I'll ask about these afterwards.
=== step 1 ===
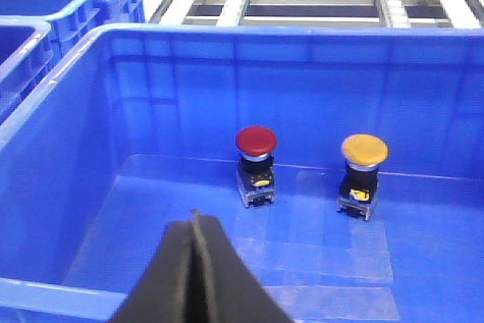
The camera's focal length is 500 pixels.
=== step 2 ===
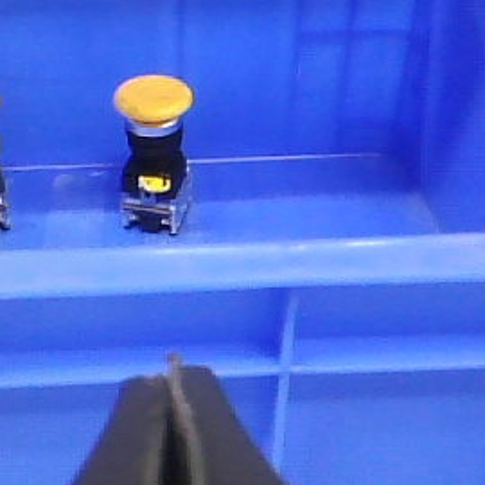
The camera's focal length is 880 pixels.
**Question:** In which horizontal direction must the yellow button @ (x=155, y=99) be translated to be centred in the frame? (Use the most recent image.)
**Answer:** right

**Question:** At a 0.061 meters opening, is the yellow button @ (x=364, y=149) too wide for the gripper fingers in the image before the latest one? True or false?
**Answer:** false

